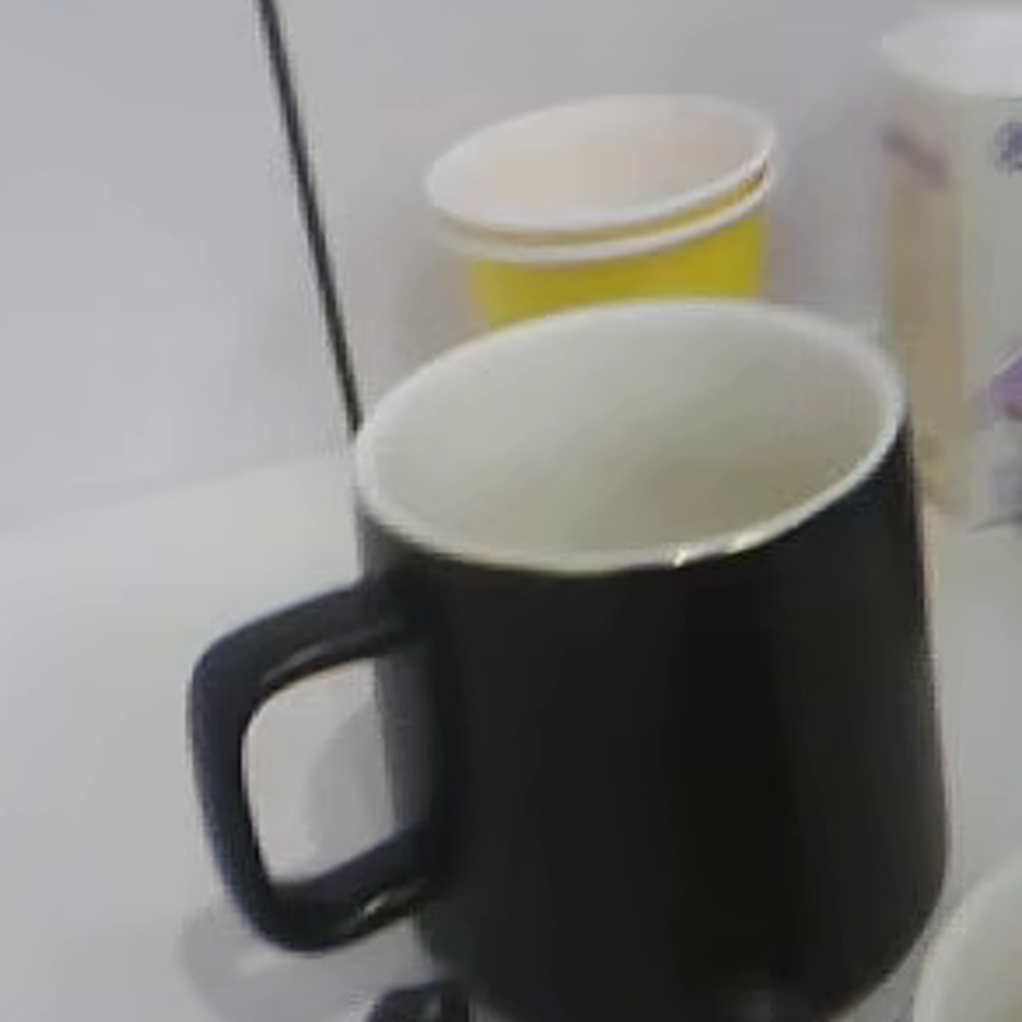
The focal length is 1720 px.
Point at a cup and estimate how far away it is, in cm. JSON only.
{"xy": [635, 607], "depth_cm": 21.8}
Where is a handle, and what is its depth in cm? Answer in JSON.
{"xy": [362, 621], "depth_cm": 23.7}
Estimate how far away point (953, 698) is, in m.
0.330
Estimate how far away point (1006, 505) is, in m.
0.379
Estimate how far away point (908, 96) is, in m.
0.353
